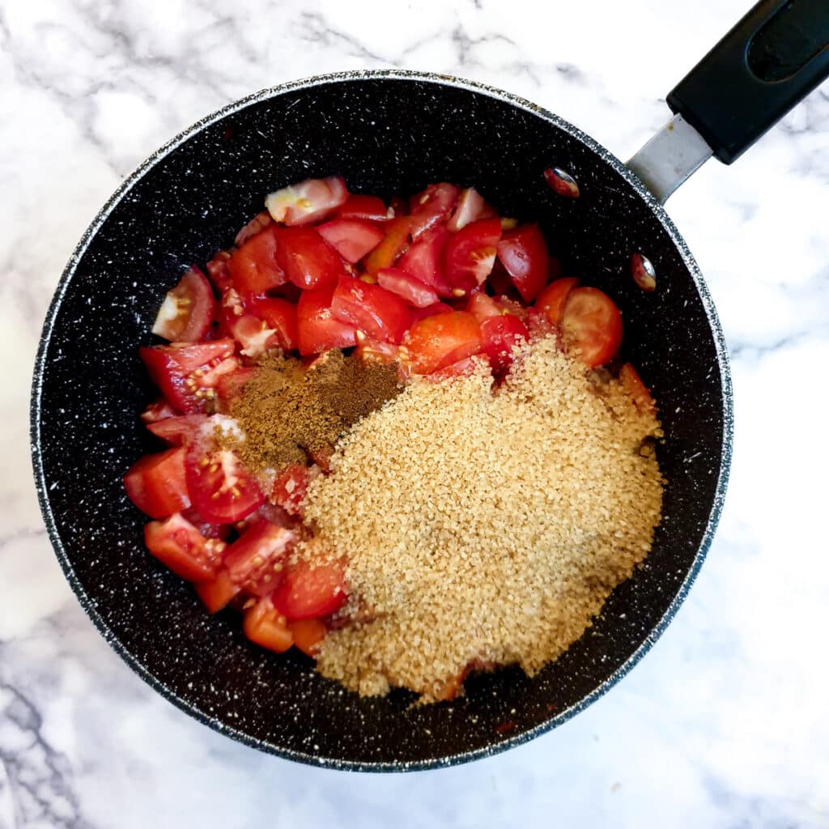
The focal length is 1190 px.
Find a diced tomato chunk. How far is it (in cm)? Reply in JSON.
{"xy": [443, 341], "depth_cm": 37.5}
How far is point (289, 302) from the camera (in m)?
0.391
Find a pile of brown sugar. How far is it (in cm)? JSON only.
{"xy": [484, 522], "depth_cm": 36.3}
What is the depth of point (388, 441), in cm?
36.7
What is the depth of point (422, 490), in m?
0.364
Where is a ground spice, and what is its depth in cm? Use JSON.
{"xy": [306, 405], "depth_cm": 36.9}
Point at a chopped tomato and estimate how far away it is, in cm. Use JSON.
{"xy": [189, 371], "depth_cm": 38.3}
